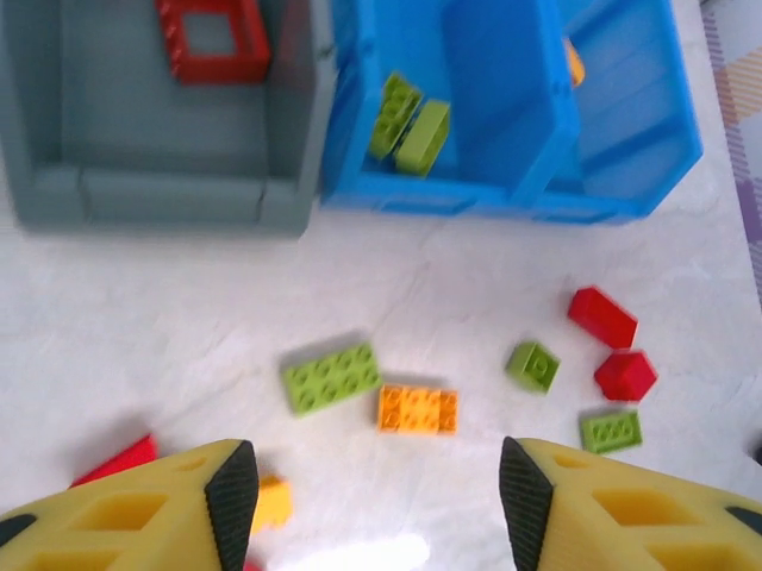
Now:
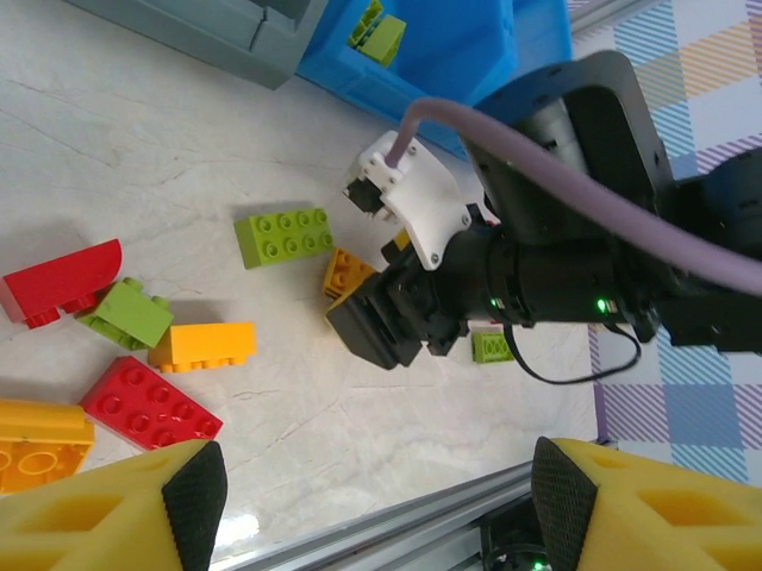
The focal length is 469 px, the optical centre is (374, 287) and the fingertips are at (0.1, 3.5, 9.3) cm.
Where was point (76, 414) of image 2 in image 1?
out of view
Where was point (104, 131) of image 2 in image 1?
[152, 320]
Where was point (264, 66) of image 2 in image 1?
[278, 228]
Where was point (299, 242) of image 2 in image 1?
[339, 386]
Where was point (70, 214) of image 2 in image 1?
[129, 405]
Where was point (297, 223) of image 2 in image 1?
[337, 366]
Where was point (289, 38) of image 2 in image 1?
[291, 202]
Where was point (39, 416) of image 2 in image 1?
out of view
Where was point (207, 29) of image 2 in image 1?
[213, 219]
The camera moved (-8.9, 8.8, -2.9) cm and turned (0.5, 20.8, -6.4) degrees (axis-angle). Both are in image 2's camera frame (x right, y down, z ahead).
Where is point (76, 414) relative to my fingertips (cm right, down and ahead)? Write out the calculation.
Match in image 1: out of view, so can't triangulate
Depth ≈ 20.2 cm
Right of the camera ≈ -13.0 cm
Down from the camera ≈ 5.6 cm
From the fingertips = (right, down, depth) − fingertips = (-13.0, 5.6, 20.2) − (0.1, 3.5, 9.3) = (-13.1, 2.1, 10.9) cm
Between the fingers? no
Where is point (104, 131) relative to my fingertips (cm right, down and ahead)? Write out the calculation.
Match in image 1: (152, 320)
Lens distortion: small
Without the rotation = (152, 320) rotated by (-0.5, -20.8, 6.4) degrees = (-117, 291)
Disparity in x = -117 − 104 = -221 px
Pixels from centre = -117 − 374 = -491 px
Depth = (focal length × move right − pixels from centre × move ahead) / disparity = (469 × (-8.9) − (-491) × (-2.9)) / (-221) = (-4174.1 − 1423.9) / (-221) = -5598 / (-221) = 25.3 cm
Right of the camera ≈ -14.7 cm
Down from the camera ≈ -8.5 cm
From the fingertips = (right, down, depth) − fingertips = (-14.7, -8.5, 25.3) − (0.1, 3.5, 9.3) = (-14.8, -12.0, 16.0) cm
Between the fingers? no
